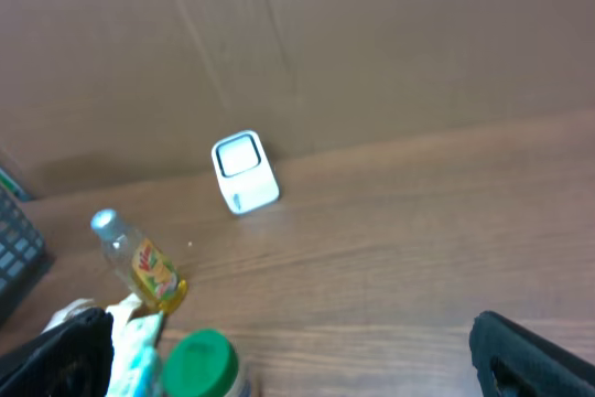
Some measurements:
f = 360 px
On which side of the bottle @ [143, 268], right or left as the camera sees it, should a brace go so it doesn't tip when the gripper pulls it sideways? right
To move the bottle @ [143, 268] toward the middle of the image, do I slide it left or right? right
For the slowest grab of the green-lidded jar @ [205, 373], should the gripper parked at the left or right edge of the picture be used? right
